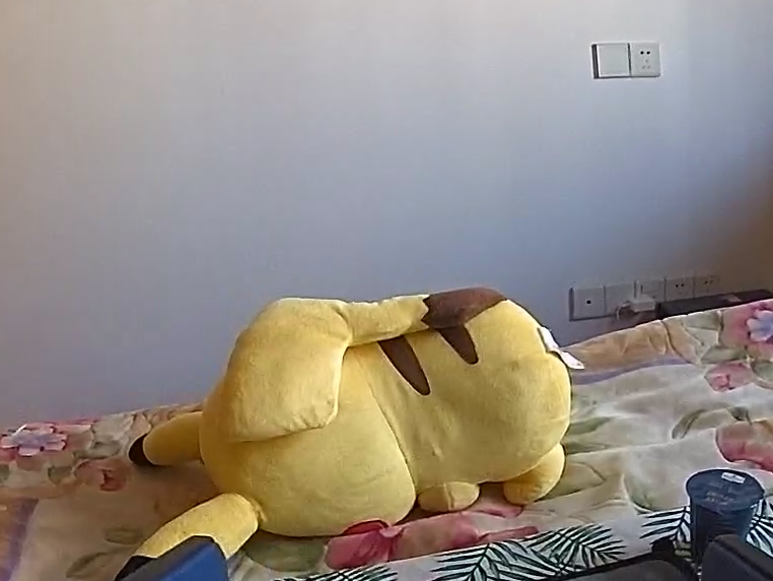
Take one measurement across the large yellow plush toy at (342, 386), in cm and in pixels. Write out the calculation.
Real size ≈ 22.0 cm
Endpoints: (327, 300), (365, 520)
Apparent size = √((365 - 327)² + (520 - 300)²) = 223 px
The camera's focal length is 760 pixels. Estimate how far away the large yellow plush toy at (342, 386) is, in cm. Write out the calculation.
Distance = focal length · real size / apparent size = 760 · 22.0 / 223 = 75.0 cm
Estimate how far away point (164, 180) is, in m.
1.568
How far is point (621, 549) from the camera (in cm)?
66.4
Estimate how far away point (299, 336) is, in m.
0.709
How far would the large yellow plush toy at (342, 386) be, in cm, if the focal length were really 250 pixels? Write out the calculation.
Distance = focal length · real size / apparent size = 250 · 22.0 / 223 = 24.7 cm
